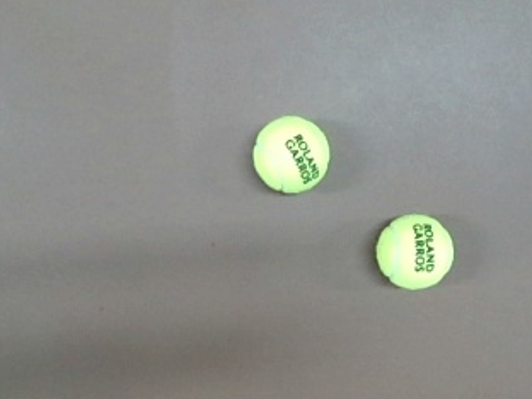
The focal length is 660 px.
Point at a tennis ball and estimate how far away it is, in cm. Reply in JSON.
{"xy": [292, 147], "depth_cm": 57.0}
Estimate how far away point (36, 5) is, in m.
0.61
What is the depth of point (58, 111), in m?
0.63
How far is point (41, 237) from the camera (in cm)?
64.7
